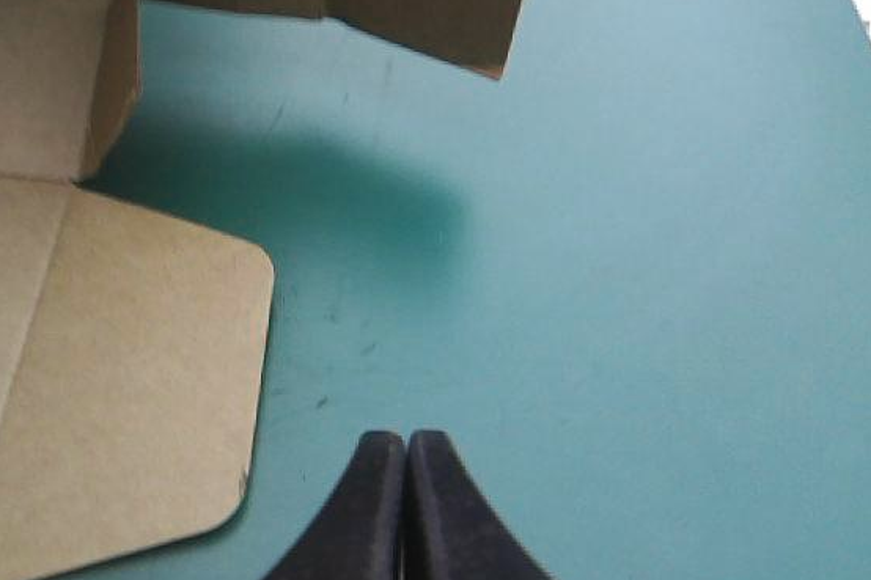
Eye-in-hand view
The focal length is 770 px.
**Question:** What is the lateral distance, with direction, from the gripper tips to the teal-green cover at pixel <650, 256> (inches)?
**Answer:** right: 4.6 inches

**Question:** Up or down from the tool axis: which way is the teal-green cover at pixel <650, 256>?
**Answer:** down

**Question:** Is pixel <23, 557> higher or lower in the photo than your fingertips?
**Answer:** lower

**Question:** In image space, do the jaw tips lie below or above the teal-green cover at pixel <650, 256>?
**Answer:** below

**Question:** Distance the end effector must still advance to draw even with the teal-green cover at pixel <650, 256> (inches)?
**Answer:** 9.6 inches

